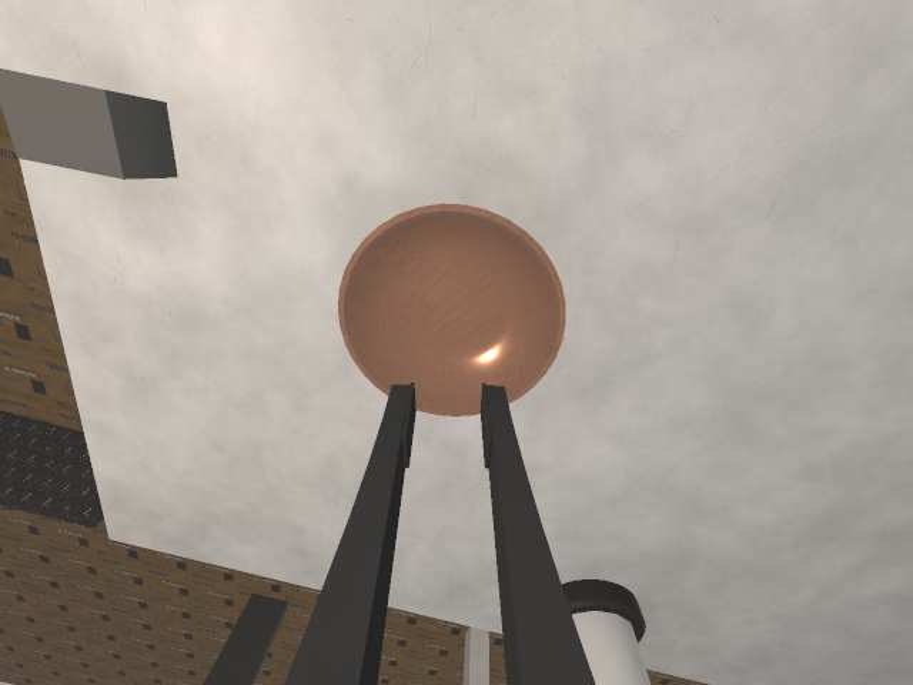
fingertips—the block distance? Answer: 19.6 cm in a straight line.
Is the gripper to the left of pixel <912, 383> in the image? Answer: yes
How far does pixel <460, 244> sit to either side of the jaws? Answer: 0.5 cm right, approximately.
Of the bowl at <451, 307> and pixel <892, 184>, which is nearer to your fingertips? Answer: The bowl — that one's closer.
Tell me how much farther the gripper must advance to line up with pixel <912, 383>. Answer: Around 7.8 cm forward.
